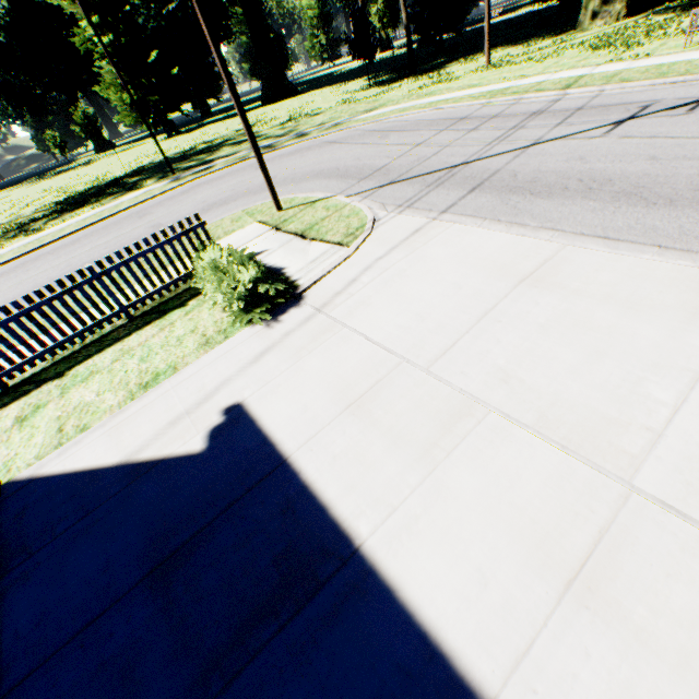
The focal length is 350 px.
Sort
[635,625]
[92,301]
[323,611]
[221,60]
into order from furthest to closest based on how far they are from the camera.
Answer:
[221,60]
[92,301]
[323,611]
[635,625]

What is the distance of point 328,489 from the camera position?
11.3 feet

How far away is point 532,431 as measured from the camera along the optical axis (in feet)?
10.9

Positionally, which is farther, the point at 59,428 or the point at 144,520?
the point at 59,428

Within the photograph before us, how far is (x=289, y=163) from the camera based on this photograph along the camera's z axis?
1500 centimetres

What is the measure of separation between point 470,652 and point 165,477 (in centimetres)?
348

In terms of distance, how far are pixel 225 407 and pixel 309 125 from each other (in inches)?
861

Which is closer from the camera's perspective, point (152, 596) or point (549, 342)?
point (152, 596)

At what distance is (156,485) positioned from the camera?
4.04m

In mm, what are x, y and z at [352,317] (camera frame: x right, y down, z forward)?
(43, -505, 5480)

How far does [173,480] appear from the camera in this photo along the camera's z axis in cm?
404

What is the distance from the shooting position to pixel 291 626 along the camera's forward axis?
269cm

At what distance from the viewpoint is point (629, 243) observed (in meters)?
5.02

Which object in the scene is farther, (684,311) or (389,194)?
(389,194)

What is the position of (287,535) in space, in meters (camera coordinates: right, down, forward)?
(-0.57, 1.71, 3.21)

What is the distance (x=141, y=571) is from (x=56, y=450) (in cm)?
284

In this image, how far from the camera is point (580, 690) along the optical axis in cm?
208

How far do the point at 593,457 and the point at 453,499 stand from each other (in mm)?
1260

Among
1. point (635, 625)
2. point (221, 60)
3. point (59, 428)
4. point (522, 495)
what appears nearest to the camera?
point (635, 625)

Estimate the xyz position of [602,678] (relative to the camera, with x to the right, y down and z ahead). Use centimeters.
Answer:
(151, 197, 209)

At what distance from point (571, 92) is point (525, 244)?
10100 millimetres

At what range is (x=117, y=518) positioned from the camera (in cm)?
385

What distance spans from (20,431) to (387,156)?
470 inches
